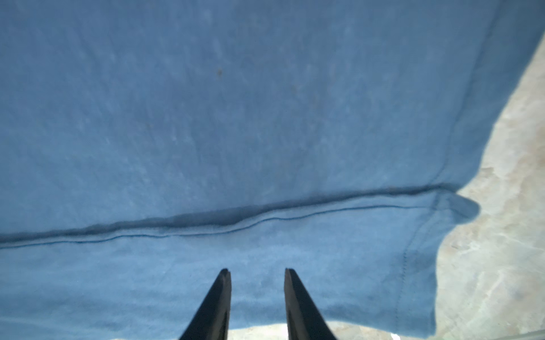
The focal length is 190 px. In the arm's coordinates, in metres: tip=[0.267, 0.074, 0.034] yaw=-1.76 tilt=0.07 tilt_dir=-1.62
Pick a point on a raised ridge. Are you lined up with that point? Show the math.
Raised ridge: at (259, 210)
Going straight down, the gripper lands at: (260, 243)
Offset right in the image ≈ 0.000 m
Offset up in the image ≈ 0.021 m
Image right, in the arm's axes = (cos(yaw), sin(yaw)) = (cos(-1.76), sin(-1.76)) = (-0.188, -0.982)
Image up, in the arm's axes = (-sin(yaw), cos(yaw)) = (0.982, -0.188)
Move = offset right × image right + offset up × image up = 0.000 × (-0.188, -0.982) + 0.021 × (0.982, -0.188) = (0.021, -0.004) m
New position = tip + move = (0.267, 0.074) + (0.021, -0.004) = (0.288, 0.070) m
Distance to move = √(0.021² + (-0.004)²) = 0.021 m
Lined up (within 0.02 m)? 0.021 ≥ 0.02, so no
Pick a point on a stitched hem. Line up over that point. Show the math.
Stitched hem: at (404, 279)
Going straight down, the gripper lands at: (260, 243)
Offset right in the image ≈ 0.103 m
Offset up in the image ≈ -0.037 m
Image right, in the arm's axes = (cos(yaw), sin(yaw)) = (cos(-1.76), sin(-1.76)) = (-0.188, -0.982)
Image up, in the arm's axes = (-sin(yaw), cos(yaw)) = (0.982, -0.188)
Move = offset right × image right + offset up × image up = 0.103 × (-0.188, -0.982) + (-0.037) × (0.982, -0.188) = (-0.056, -0.094) m
New position = tip + move = (0.267, 0.074) + (-0.056, -0.094) = (0.211, -0.020) m
Distance to move = √((-0.056)² + (-0.094)²) = 0.109 m
Lined up already (within 0.02 m)? 0.109 ≥ 0.02, so no
